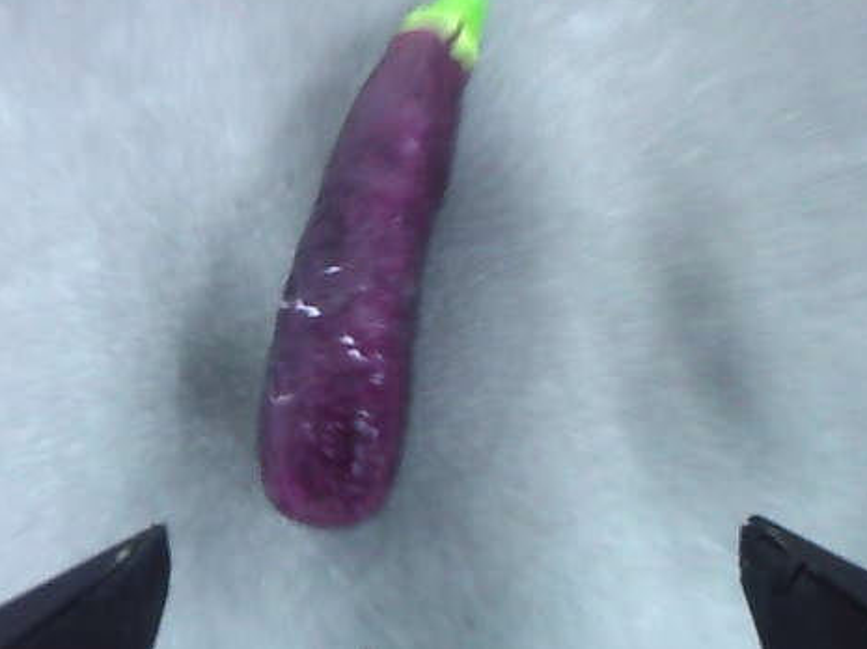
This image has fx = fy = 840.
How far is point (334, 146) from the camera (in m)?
0.25
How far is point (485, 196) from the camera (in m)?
0.26
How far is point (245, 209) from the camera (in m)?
0.27
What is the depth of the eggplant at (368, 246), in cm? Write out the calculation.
Physical size: about 3.4 cm
Opposite edges: (303, 234), (424, 257)
Size in pixels = sqrt((424 - 303)^2 + (257 - 234)^2) = 123 px
Distance = focal length * physical size / size in pixels = 840 * 3.4 / 123 = 23.2 cm
